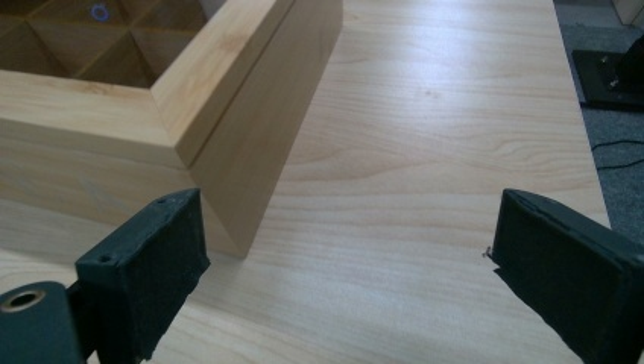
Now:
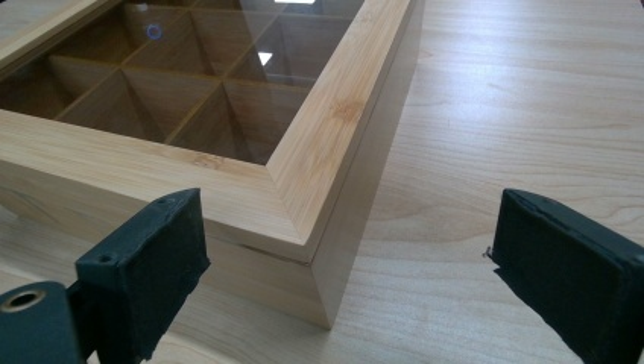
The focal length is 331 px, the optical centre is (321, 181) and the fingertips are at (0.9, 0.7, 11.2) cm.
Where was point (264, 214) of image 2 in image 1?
[142, 126]
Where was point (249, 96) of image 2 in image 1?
[156, 42]
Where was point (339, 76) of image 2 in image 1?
[230, 17]
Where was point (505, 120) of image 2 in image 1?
[426, 74]
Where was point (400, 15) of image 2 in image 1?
out of view
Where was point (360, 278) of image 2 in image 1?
[275, 214]
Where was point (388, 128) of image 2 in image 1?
[300, 78]
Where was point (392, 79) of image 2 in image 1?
[296, 27]
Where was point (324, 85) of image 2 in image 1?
[214, 25]
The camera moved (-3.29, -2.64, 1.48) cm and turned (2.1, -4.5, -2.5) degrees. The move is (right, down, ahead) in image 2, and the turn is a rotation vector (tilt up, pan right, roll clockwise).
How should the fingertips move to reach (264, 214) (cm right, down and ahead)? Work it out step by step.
Same point in image 1: (142, 126)
Lens distortion: small
Corrected for the turn = (142, 126) rotated by (-2.1, 4.5, 2.5) degrees = (177, 133)
Disparity in x = 177 - 264 = -87 px
Pixels from centre = 177 - 321 = -144 px
Depth = (focal length * move right - pixels from centre * move ahead) / disparity = (331 * (-3.29) - (-144) * 1.48) / (-87) = (-1088.99 - (-213.12)) / (-87) = -875.87 / (-87) = 10.1 cm
Right of the camera = (x - centre x) * depth / focal length = (264 - 321) * 10.1 / 331 = -1.7 cm
Down from the camera = (y - centre y) * depth / focal length = (214 - 181) * 10.1 / 331 = 1.0 cm
Offset = (right, down, depth) - fingertips = (-1.7, 1.0, 10.1) - (0.9, 0.7, 11.2) = (-2.6, 0.3, -1.1) cm
If I closed now, would that point be between the fingertips? maybe
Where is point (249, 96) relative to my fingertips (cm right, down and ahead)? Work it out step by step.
Same point in image 1: (156, 42)
Lens distortion: small
Corrected for the turn = (156, 42) rotated by (-2.1, 4.5, 2.5) degrees = (195, 54)
Disparity in x = 195 - 249 = -54 px
Pixels from centre = 195 - 321 = -126 px
Depth = (focal length * move right - pixels from centre * move ahead) / disparity = (331 * (-3.29) - (-126) * 1.48) / (-54) = (-1088.99 - (-186.48)) / (-54) = -902.51 / (-54) = 16.7 cm
Right of the camera = (x - centre x) * depth / focal length = (249 - 321) * 16.7 / 331 = -3.6 cm
Down from the camera = (y - centre y) * depth / focal length = (96 - 181) * 16.7 / 331 = -4.3 cm
Offset = (right, down, depth) - fingertips = (-3.6, -4.3, 16.7) - (0.9, 0.7, 11.2) = (-4.5, -5.0, 5.5) cm
If I closed now, would that point be between the fingertips? no
